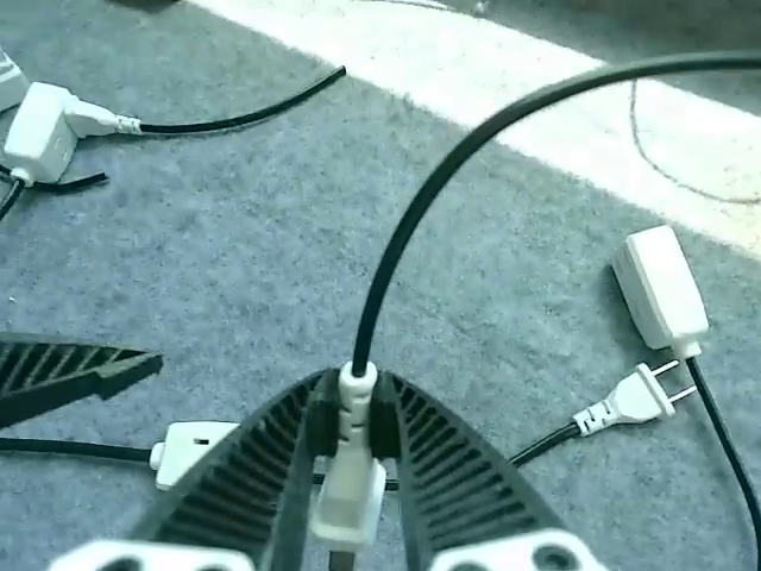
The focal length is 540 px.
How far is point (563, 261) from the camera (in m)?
0.264
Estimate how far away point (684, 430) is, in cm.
22.9
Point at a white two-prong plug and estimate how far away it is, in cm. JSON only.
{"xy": [637, 401], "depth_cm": 22.5}
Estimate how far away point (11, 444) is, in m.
0.244
